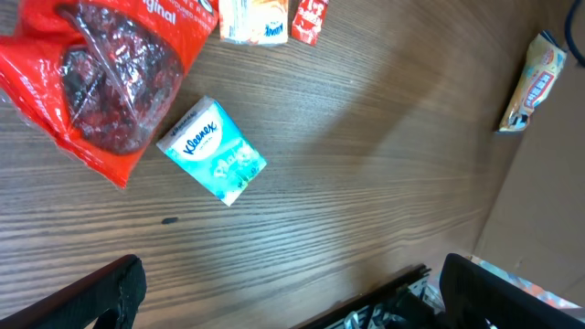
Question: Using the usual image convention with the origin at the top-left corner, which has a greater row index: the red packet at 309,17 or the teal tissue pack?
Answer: the teal tissue pack

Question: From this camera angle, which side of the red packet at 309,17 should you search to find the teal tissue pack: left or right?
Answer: left

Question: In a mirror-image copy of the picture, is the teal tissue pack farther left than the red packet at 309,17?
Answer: no

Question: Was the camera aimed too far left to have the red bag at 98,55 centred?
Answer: no

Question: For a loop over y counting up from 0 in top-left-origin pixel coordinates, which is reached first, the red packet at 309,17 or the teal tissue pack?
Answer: the red packet

